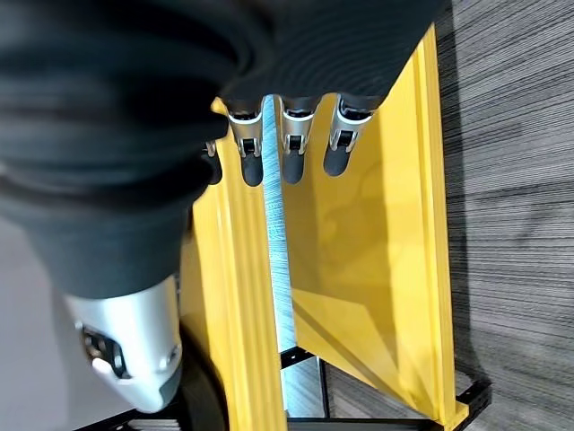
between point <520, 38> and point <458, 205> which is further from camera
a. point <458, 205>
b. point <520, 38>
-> a
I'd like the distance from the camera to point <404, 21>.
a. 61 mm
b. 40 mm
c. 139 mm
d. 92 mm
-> a
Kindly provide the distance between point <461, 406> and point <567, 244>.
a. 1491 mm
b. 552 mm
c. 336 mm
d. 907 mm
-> c
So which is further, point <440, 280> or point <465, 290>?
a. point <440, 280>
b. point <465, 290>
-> b
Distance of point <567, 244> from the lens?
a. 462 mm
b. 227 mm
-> a
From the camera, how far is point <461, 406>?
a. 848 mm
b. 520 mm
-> b
